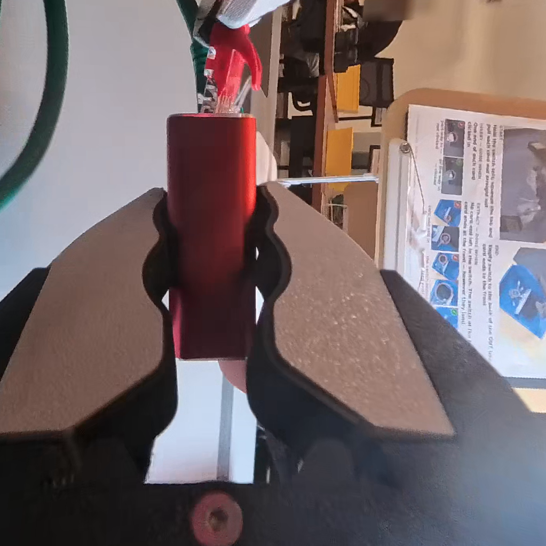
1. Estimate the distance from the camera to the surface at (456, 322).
The depth is 494 mm.
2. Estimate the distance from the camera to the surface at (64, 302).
The depth is 81 mm.
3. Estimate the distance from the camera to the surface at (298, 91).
The depth is 2019 mm.
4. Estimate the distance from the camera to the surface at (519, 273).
The depth is 510 mm.
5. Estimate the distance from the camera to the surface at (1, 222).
The depth is 134 mm.
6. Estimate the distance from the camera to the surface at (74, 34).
The depth is 157 mm.
